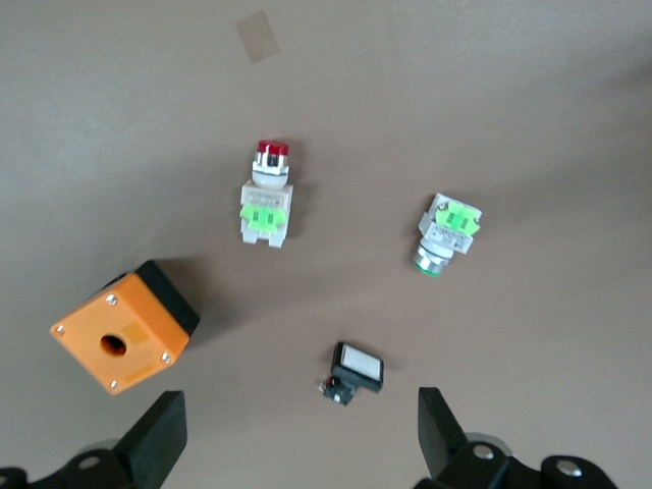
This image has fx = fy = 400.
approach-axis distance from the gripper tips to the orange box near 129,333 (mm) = 148
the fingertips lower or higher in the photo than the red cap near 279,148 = lower
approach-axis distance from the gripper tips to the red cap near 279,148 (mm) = 145
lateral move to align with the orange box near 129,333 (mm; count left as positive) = 149
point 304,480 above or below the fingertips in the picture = below
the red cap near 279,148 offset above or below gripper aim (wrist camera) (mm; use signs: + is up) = 126
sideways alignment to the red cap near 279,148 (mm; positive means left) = 27
